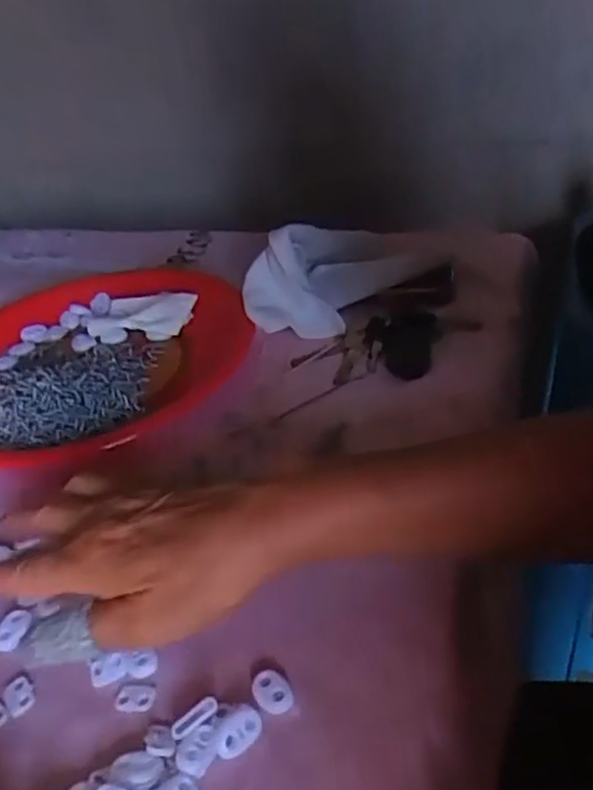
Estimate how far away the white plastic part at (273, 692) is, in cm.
32.3
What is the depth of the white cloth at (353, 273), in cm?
60.3
